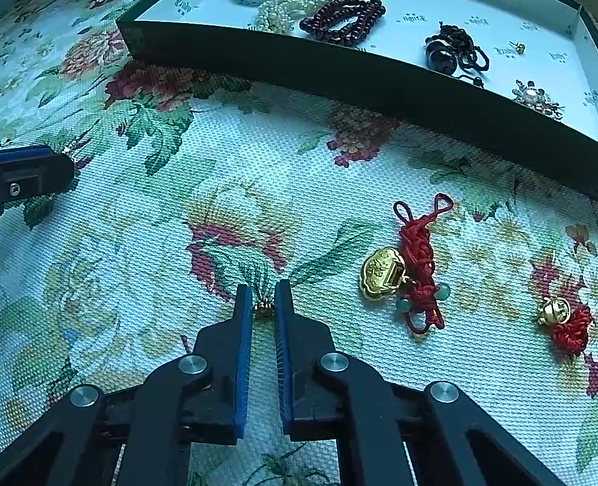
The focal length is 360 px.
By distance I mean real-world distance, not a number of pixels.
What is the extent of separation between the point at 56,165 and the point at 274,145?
0.353 feet

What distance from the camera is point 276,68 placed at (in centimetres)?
17.1

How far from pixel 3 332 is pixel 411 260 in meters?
0.19

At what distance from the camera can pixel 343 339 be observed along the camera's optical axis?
126 mm

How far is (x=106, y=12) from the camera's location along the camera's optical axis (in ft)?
0.84

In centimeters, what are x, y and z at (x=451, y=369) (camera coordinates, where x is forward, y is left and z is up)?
(11.8, -5.8, -4.8)

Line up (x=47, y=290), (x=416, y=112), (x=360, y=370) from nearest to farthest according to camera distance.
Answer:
(x=360, y=370), (x=47, y=290), (x=416, y=112)

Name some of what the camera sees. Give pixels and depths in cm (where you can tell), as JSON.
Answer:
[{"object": "red tassel", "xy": [573, 333]}, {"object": "gold lock", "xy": [380, 275], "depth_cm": 12.8}]

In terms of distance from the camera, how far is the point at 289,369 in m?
0.08

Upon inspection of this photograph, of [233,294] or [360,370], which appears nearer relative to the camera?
[360,370]

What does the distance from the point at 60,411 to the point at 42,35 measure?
0.39 m

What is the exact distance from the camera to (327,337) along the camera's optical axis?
3.78 inches

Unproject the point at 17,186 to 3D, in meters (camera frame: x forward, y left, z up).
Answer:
(0.112, 0.117, 0.021)

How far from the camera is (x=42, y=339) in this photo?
124 mm

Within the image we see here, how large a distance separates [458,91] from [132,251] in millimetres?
161

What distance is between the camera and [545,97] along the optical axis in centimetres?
17.6

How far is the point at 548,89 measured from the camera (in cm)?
18.0

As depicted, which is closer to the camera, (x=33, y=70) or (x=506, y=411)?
(x=506, y=411)
